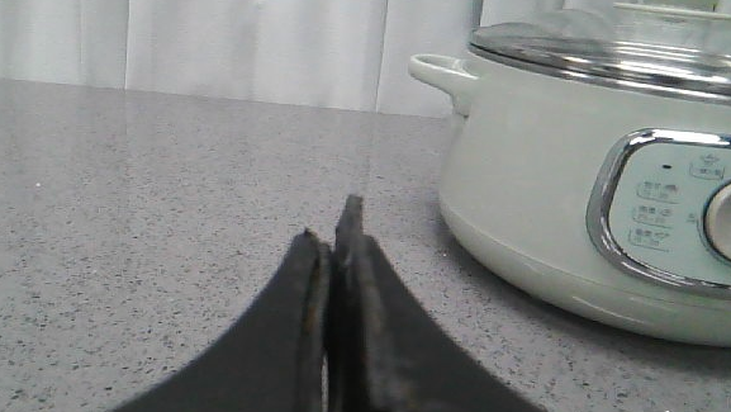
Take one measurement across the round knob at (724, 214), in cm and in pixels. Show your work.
Actual size ≈ 3.2 cm
Edges: (724, 185), (724, 257)
Apparent size = 257 - 185 = 72 px
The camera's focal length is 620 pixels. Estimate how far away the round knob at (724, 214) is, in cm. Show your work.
Depth = focal length × actual size / apparent size = 620 × 3.2 / 72 = 27.6 cm
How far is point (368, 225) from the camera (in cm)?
43.8
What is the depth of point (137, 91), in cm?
79.0
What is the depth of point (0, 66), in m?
0.780
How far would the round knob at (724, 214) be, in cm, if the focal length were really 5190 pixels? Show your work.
Depth = focal length × actual size / apparent size = 5190 × 3.2 / 72 = 230.7 cm
